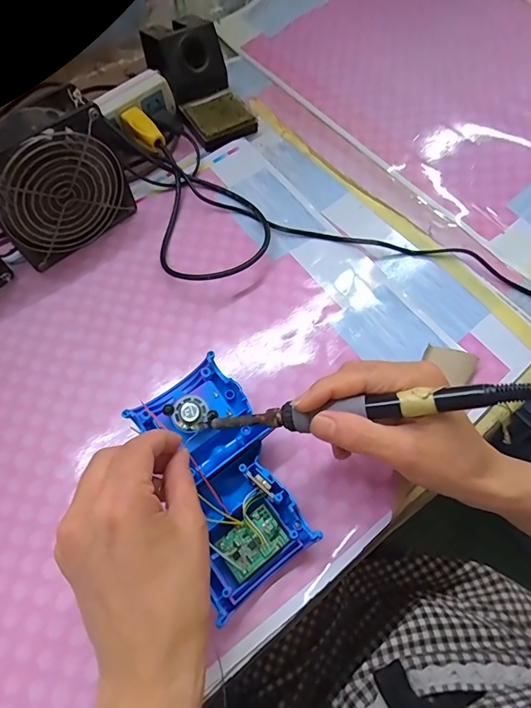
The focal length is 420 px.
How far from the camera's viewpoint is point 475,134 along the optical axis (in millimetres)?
458

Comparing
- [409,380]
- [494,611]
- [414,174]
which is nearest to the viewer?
[409,380]

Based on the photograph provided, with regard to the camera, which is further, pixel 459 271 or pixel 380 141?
pixel 380 141

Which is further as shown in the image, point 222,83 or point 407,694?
point 222,83

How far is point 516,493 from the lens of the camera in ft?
0.809

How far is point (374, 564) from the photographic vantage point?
1.489 ft

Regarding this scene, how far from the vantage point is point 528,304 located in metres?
0.386

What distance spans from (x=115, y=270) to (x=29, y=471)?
19.5cm

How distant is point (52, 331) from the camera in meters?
0.380

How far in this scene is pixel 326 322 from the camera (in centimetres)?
38.1

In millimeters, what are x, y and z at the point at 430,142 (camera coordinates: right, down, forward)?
(185, -237, 471)

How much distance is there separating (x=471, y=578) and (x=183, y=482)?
368mm

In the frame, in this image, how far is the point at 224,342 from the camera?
1.223ft

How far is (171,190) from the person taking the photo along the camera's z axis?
0.451m

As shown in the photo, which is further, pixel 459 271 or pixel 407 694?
pixel 459 271

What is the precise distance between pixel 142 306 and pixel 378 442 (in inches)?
10.01

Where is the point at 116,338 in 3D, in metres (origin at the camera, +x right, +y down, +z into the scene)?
(-0.134, -0.014, 0.377)

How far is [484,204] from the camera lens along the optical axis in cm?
43.9

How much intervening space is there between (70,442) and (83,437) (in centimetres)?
1.0

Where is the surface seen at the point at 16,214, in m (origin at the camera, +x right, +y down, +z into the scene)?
(-0.209, -0.117, 0.352)

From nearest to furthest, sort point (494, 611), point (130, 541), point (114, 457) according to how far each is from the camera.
point (130, 541) < point (114, 457) < point (494, 611)

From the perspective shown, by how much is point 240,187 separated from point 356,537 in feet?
1.171

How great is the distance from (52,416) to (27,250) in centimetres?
15.7
